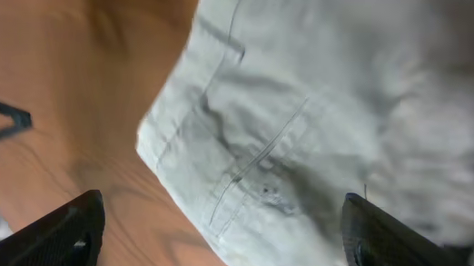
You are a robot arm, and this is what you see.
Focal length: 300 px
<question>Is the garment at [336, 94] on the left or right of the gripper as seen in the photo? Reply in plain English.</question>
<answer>Right, I think.</answer>
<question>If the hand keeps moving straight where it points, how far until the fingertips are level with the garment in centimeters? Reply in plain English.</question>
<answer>Roughly 8.9 centimeters.</answer>
